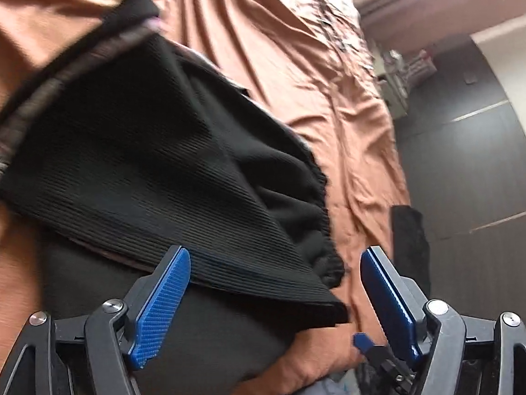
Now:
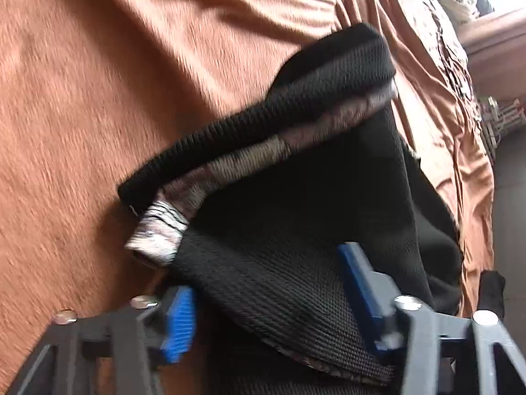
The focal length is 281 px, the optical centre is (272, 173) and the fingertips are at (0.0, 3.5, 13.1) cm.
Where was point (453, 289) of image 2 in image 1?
[307, 204]
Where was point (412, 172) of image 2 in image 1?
[223, 94]
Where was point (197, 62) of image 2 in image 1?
[34, 45]
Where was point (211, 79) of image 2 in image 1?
[43, 54]
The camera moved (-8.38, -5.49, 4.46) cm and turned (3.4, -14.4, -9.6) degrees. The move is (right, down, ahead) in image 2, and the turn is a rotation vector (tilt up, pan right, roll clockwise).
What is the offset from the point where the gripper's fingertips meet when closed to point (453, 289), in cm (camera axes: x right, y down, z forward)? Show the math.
Match in image 1: (307, 204)
Lens distortion: too large to triangulate
Depth ≈ 21.5 cm
Right of the camera ≈ 17.8 cm
Down from the camera ≈ 11.3 cm
Offset = (right, down, depth) − fingertips = (17.8, 11.3, 21.5) − (0.0, 3.5, 13.1) = (17.8, 7.8, 8.4) cm
Between the fingers? no
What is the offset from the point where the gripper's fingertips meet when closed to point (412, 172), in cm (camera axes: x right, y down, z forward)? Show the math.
Match in image 1: (223, 94)
Lens distortion: too large to triangulate
Depth ≈ 22.4 cm
Right of the camera ≈ 12.3 cm
Down from the camera ≈ -0.1 cm
Offset = (right, down, depth) − fingertips = (12.3, -0.1, 22.4) − (0.0, 3.5, 13.1) = (12.3, -3.6, 9.3) cm
Between the fingers? no
